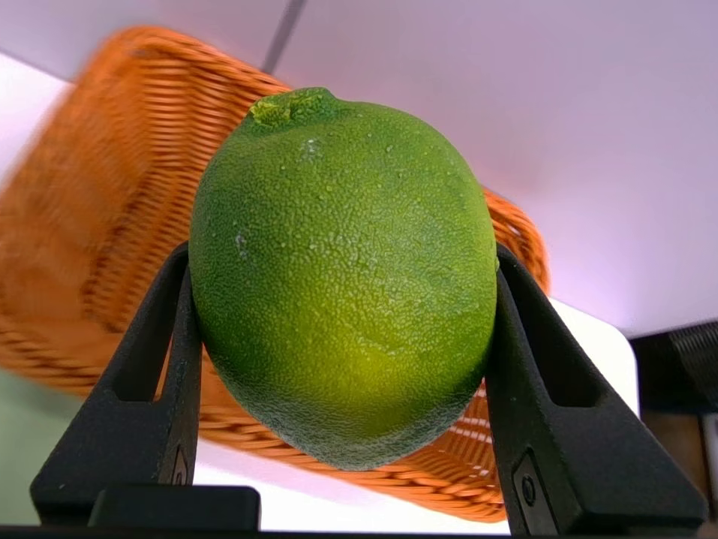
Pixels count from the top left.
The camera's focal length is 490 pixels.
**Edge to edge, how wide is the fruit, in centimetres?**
Approximately 6.3 centimeters.

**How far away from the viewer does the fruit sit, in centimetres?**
I'd estimate 8.3 centimeters.

